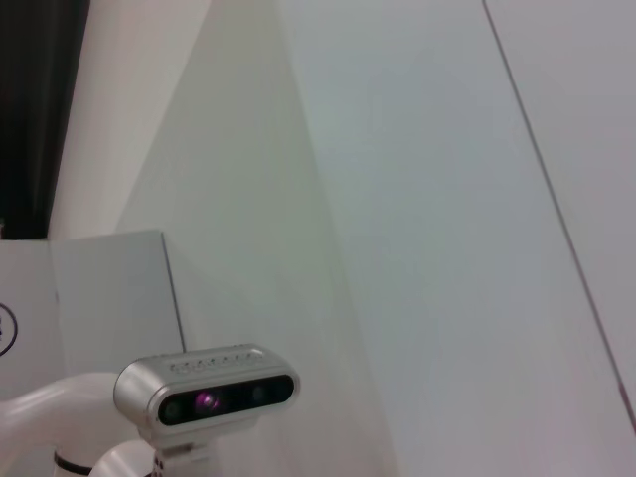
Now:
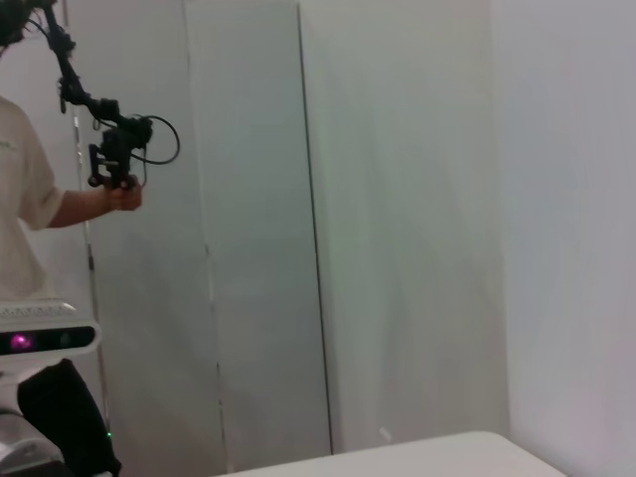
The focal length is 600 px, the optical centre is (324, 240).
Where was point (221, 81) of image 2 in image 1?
[94, 314]
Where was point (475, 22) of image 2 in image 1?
[325, 228]
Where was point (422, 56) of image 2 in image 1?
[287, 261]
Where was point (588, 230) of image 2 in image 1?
[451, 376]
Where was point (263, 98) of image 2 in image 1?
[140, 323]
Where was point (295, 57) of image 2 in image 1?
[168, 280]
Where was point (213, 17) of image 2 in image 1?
[82, 256]
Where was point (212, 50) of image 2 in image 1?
[83, 286]
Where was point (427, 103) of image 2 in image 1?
[299, 299]
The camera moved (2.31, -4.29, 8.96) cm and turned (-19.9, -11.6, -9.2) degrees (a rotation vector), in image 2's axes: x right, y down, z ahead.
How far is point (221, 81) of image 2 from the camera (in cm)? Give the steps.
In image 1: (94, 314)
Lens distortion: small
With the camera's turn undone = (94, 314) rotated by (19.9, 11.6, 9.2) degrees = (229, 77)
Disparity in x = 229 - 221 = 8 px, too small to triangulate
Estimated depth ~ 218.6 cm
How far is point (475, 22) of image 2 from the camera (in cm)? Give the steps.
In image 1: (325, 228)
Lens distortion: small
With the camera's turn undone = (325, 228) rotated by (19.9, 11.6, 9.2) degrees = (474, 17)
Disparity in y = 17 - 22 = -5 px, too small to triangulate
Estimated depth ~ 92.6 cm
